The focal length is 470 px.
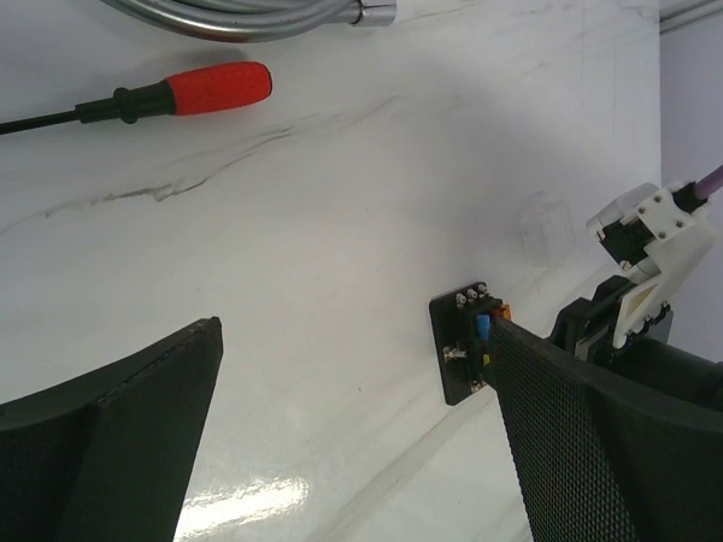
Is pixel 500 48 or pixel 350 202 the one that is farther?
pixel 500 48

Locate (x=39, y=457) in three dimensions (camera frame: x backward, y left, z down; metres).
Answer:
(-0.069, 0.048, 0.028)

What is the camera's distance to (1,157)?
0.19m

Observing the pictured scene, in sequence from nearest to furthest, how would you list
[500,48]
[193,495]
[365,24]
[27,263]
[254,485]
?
1. [27,263]
2. [193,495]
3. [254,485]
4. [365,24]
5. [500,48]

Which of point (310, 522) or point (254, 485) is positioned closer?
point (254, 485)

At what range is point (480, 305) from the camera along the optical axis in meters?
0.38

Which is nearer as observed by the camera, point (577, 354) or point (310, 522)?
point (577, 354)

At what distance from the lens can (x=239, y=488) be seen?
0.26 metres

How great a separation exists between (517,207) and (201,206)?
305 mm

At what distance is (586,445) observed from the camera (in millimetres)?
84

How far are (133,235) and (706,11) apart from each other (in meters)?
0.90

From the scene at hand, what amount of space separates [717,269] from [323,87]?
0.67 metres

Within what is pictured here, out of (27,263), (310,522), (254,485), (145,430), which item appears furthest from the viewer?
(310,522)

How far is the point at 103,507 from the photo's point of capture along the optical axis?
85 mm

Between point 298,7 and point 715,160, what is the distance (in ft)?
2.32

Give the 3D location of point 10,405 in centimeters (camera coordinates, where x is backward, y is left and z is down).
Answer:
(-8.2, 6.2, 2.4)

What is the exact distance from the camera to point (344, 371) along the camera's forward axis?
308 millimetres

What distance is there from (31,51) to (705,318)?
2.683 ft

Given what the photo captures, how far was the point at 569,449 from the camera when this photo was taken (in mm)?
92

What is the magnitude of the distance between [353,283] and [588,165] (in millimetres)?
379

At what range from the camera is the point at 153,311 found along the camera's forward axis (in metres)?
0.23

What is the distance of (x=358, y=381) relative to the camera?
31.6 cm

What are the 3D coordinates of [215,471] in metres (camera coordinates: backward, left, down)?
(-0.250, 0.078, 0.107)
